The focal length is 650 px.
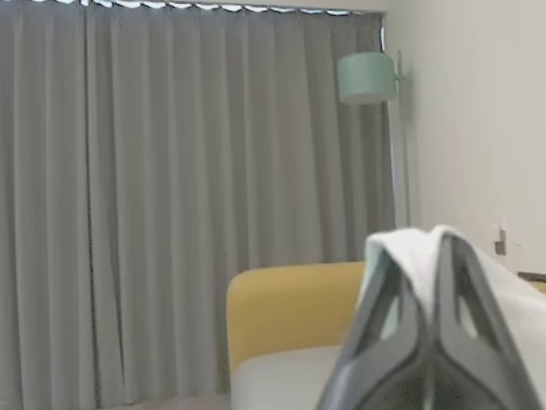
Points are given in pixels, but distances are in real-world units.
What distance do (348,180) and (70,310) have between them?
5.104 ft

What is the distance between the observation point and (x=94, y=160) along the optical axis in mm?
3547

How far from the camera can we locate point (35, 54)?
3565 millimetres

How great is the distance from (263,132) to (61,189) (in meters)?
1.041

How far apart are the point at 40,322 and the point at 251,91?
1.569 metres

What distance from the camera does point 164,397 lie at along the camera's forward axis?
3.502 metres

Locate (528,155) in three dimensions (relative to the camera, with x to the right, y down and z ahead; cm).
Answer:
(81.2, -16.2, 196.4)

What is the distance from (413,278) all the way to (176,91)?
11.810 feet

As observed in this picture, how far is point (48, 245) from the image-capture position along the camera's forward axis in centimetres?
350.9

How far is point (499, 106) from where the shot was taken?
2.182 metres

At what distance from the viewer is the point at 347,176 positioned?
3642mm

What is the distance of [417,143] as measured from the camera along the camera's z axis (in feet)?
10.504

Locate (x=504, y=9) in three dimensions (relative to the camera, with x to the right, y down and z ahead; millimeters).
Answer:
(784, -676, 2104)

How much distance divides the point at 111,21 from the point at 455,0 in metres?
1.868

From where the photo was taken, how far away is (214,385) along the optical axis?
3525 millimetres

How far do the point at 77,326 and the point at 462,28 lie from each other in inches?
93.17

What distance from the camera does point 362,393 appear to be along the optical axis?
0.234 ft

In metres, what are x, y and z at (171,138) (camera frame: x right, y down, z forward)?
(-0.510, -0.352, 3.581)
